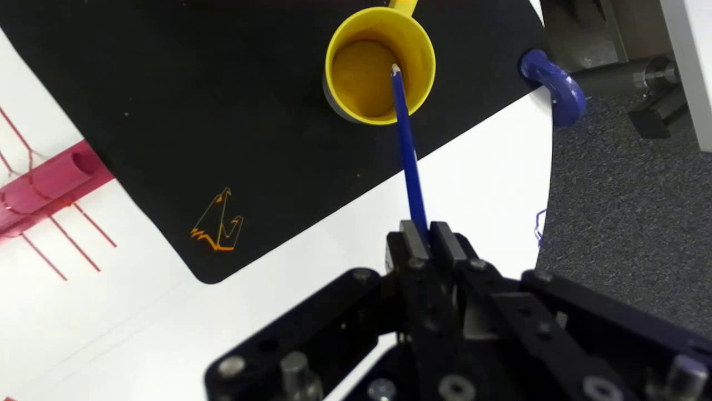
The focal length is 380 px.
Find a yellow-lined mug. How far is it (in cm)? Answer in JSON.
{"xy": [379, 38], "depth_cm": 34.2}
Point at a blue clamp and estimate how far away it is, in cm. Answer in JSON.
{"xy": [540, 70], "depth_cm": 37.3}
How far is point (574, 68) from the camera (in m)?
0.818
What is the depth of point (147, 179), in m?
0.372
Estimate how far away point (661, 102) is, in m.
0.445
